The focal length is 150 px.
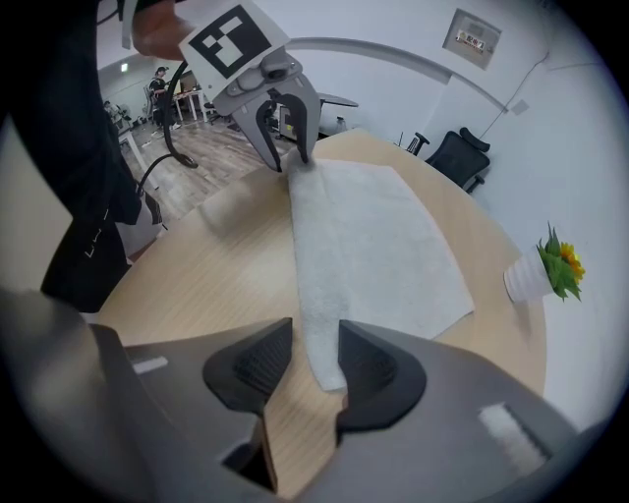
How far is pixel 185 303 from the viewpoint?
103 mm

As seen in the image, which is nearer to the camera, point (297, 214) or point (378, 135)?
point (297, 214)

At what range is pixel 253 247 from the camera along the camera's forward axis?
0.143 metres

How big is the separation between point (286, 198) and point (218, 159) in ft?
6.693

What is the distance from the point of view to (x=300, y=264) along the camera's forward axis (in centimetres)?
14.1

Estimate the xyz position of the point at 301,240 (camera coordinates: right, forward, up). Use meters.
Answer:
(-0.017, 0.154, 0.007)

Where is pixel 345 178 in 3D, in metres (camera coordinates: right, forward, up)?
(0.046, 0.228, 0.113)

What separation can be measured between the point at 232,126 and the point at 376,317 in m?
3.484

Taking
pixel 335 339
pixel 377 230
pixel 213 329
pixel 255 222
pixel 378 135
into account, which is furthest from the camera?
pixel 378 135

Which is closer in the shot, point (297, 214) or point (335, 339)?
point (335, 339)

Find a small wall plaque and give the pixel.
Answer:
(470,38)

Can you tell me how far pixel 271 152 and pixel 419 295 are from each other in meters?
0.248

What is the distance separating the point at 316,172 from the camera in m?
0.218

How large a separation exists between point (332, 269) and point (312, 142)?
169 millimetres

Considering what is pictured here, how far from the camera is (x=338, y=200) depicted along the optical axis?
0.195m

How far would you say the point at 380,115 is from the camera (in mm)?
1392

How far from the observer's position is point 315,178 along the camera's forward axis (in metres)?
0.209

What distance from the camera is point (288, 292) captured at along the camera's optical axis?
12.6cm
